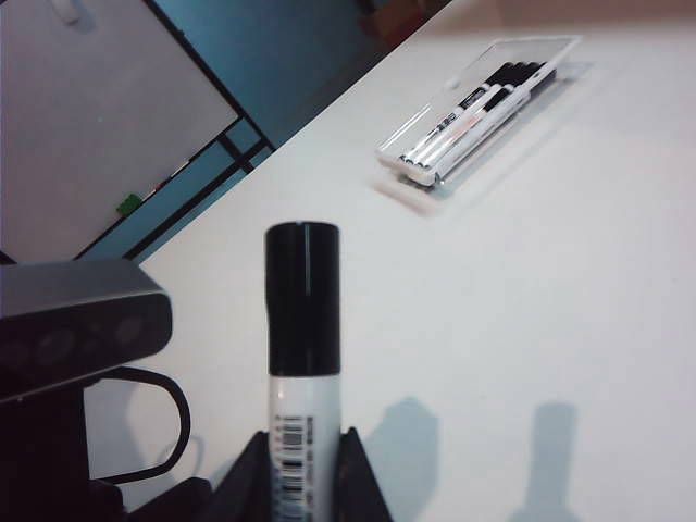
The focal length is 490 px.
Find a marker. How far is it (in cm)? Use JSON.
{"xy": [300, 249], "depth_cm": 10.1}
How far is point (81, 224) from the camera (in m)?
1.671
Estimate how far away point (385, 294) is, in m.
0.350
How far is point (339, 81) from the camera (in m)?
3.071
